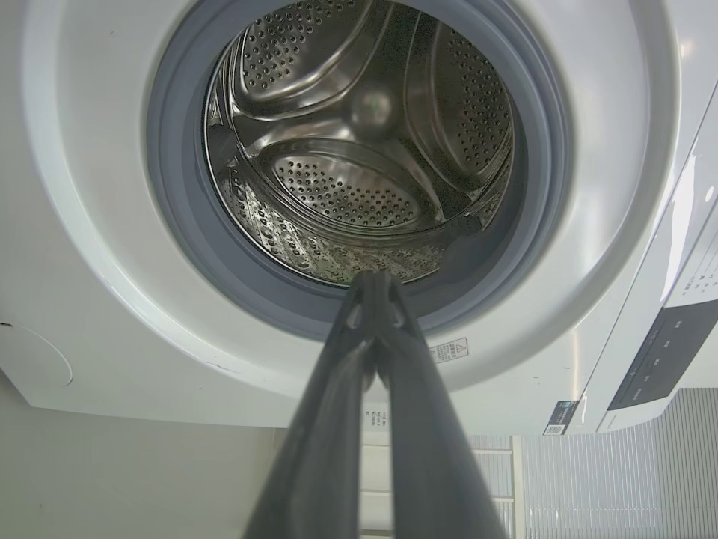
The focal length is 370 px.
**Question:** Where along the depth axis is pixel [378, 234], counting from the camera? Use cm.
**Answer:** 76.5

**Question:** How far into the scene is pixel [502, 42], counting from the camera? Use cm.
**Answer:** 23.7

**Question:** Of the two, pixel [107, 327] and pixel [707, 104], which one is farther back?
**Answer:** pixel [107, 327]

**Question:** What distance is pixel [218, 284] from the camera at? Use cm.
**Answer:** 37.5

**Question:** From this vantage point, how far off is pixel [640, 105]? Use cm.
**Answer:** 24.4

